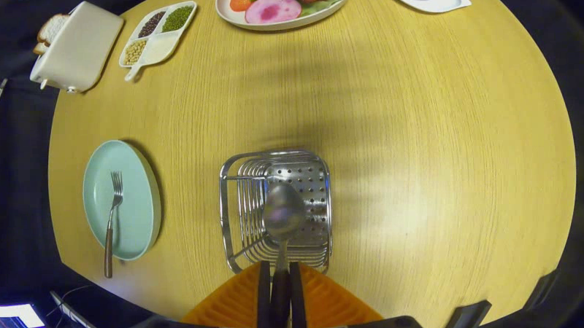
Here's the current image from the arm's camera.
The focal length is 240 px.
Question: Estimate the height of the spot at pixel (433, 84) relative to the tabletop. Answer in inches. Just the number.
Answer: 0.0

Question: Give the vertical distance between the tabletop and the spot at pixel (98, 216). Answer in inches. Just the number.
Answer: 0.7

